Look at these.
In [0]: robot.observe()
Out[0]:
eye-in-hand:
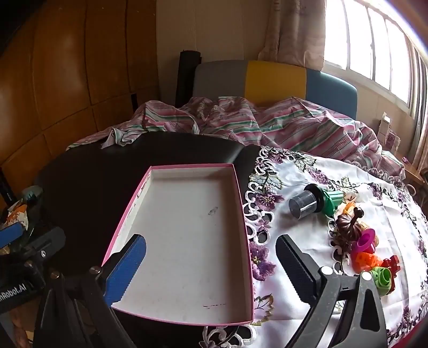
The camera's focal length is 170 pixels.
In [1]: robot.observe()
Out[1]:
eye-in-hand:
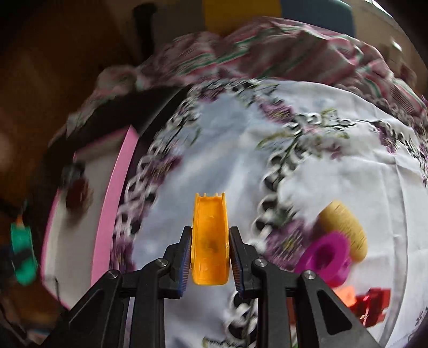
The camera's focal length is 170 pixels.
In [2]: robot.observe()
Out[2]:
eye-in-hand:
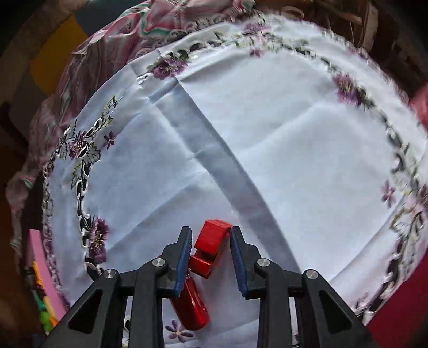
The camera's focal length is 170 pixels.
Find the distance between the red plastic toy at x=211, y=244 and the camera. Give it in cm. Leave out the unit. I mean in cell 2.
10.6
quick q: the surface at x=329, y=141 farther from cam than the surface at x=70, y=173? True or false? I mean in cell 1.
False.
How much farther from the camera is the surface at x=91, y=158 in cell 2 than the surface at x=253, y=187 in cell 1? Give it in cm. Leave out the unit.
3.0
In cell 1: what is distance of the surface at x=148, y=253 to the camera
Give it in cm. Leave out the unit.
16.8
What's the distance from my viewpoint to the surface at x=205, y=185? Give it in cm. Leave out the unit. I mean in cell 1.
19.8
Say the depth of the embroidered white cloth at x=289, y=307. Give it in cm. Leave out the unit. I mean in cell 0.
14.4
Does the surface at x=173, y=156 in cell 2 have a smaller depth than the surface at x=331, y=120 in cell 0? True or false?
True.
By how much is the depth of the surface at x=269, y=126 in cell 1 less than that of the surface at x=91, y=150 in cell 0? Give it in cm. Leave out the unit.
34.7
